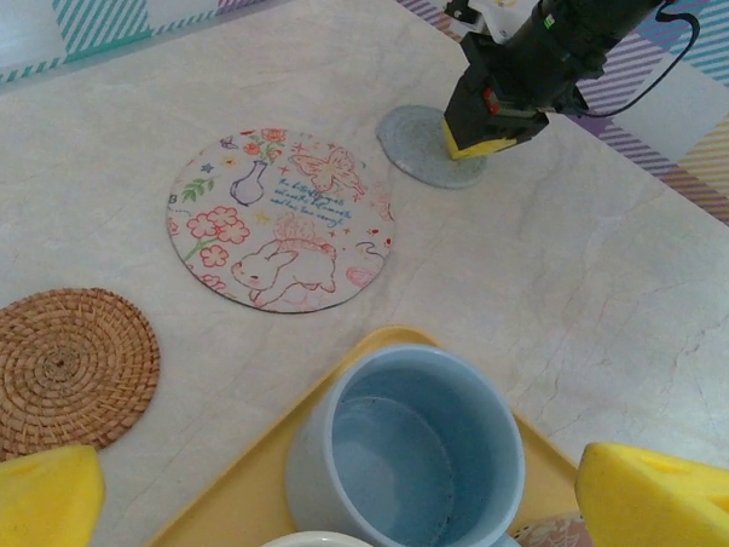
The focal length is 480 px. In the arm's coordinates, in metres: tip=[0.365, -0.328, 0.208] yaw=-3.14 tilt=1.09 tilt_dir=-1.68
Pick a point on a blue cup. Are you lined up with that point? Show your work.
Blue cup: pixel (421, 449)
Going straight down, the gripper lands at: (289, 536)
Gap right in the image ~ 0.086 m
Gap up in the image ~ 0.062 m
Image right, in the arm's axes = (cos(yaw), sin(yaw)) = (cos(-3.14), sin(-3.14)) = (-1.000, -0.002)
Image up, in the arm's axes = (-sin(yaw), cos(yaw)) = (0.002, -1.000)
Move = gap right * image right + gap up * image up = 0.086 * (-1.000, -0.002) + 0.062 * (0.002, -1.000) = (-0.086, -0.062) m
Target = tip + move = (0.365, -0.328) + (-0.086, -0.062) = (0.279, -0.390) m
Length of the move = sqrt((-0.086)**2 + (-0.062)**2) = 0.106 m
Lined up (within 0.02 m)? 0.106 >= 0.02, so no
